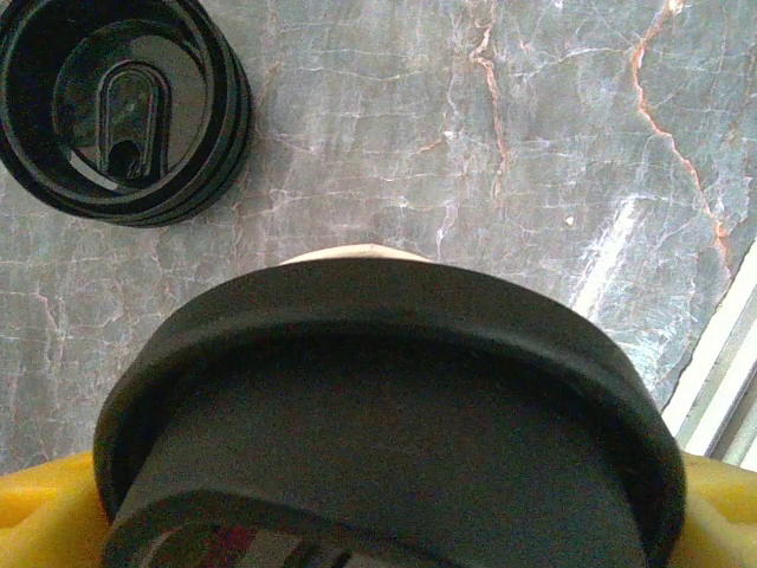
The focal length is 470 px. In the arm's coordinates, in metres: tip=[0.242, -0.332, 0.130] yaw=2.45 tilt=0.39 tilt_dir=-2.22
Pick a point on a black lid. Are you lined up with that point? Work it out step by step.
Black lid: at (127, 101)
Spot straight below the gripper: (385, 346)
Gap right in the picture ~ -0.096 m
Gap up in the picture ~ 0.101 m
Picture right, in the arm's axes = (cos(yaw), sin(yaw)) = (cos(2.45), sin(2.45)) = (-0.770, 0.638)
Picture up, in the arm's axes = (-sin(yaw), cos(yaw)) = (-0.638, -0.770)
Move = gap right * picture right + gap up * picture up = -0.096 * (-0.770, 0.638) + 0.101 * (-0.638, -0.770) = (0.009, -0.139) m
Goal = tip + move = (0.242, -0.332) + (0.009, -0.139) = (0.251, -0.471) m
Distance to move = sqrt(0.009**2 + (-0.139)**2) = 0.139 m
Lined up (within 0.02 m)? 0.139 >= 0.02, so no
